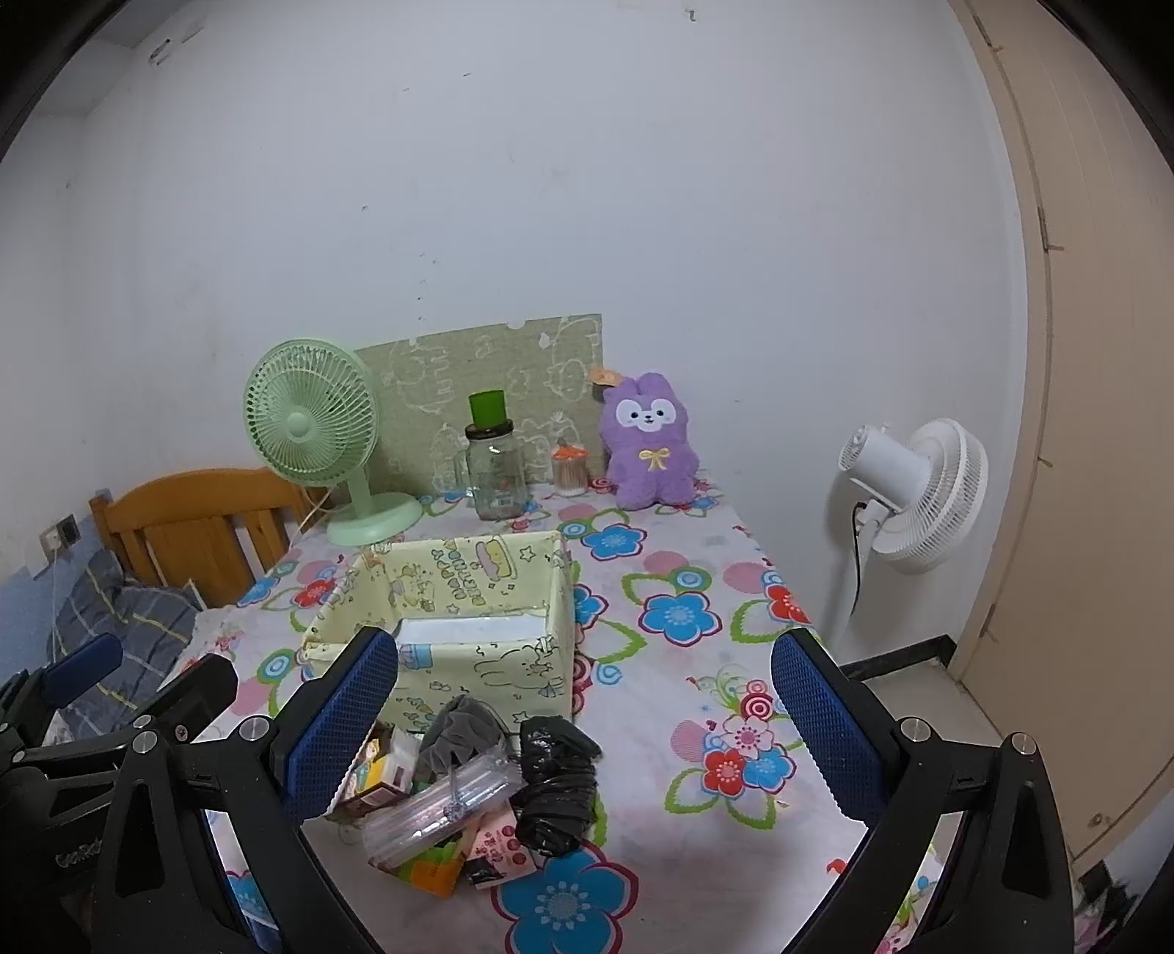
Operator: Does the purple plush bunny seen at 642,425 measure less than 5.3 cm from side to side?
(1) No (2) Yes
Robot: 1
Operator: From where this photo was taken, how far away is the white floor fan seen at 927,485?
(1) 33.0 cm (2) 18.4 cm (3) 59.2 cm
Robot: 3
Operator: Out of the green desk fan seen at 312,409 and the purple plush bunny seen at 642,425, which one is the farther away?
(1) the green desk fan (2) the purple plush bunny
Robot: 2
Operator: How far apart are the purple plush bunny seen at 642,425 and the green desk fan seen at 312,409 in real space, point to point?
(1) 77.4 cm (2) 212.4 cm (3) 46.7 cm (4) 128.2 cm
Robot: 3
